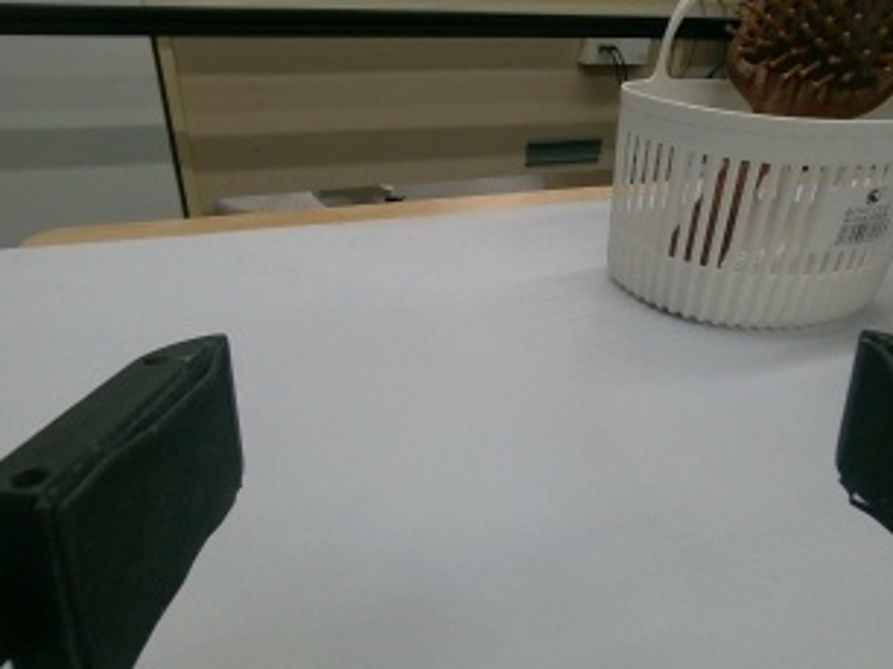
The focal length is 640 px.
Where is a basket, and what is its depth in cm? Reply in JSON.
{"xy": [771, 200], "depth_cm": 27.1}
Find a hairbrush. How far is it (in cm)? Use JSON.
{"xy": [841, 33], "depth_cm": 29.4}
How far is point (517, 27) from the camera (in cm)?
110.5
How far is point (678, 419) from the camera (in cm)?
24.3
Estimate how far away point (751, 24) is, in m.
0.315
